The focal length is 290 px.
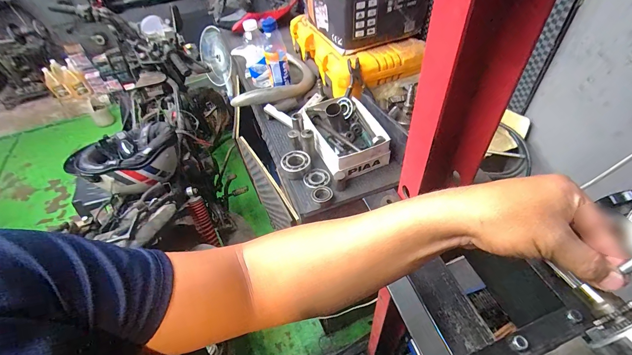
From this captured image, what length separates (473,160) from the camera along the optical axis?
15.00 inches

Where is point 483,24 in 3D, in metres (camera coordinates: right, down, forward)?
(0.145, -0.132, 0.255)

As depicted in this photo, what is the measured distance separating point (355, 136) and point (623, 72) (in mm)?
476

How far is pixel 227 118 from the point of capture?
7.423 feet

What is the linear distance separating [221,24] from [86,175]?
2.665 ft

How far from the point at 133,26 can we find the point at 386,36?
1.13 m

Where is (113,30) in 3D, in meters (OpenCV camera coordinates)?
(-0.947, -0.685, 1.376)

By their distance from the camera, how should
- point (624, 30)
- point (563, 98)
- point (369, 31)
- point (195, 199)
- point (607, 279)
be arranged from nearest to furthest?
point (607, 279) → point (624, 30) → point (563, 98) → point (369, 31) → point (195, 199)

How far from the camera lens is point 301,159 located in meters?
0.69

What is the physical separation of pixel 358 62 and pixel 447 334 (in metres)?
0.64

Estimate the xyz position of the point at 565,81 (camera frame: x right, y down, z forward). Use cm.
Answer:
(48.3, -18.5, 57.1)

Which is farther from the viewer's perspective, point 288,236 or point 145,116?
point 145,116

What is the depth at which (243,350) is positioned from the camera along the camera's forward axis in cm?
127.5

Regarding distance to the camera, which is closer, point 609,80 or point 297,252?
point 297,252

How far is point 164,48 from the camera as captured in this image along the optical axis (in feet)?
3.87

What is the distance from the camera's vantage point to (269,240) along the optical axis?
12.59 inches

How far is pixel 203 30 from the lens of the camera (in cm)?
223.2

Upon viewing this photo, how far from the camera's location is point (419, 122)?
34.9 centimetres

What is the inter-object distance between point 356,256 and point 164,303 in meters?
0.17

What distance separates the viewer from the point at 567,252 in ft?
0.73

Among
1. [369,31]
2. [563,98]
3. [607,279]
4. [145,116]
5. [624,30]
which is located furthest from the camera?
[145,116]

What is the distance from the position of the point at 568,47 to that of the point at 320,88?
558mm

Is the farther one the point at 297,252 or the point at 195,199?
the point at 195,199
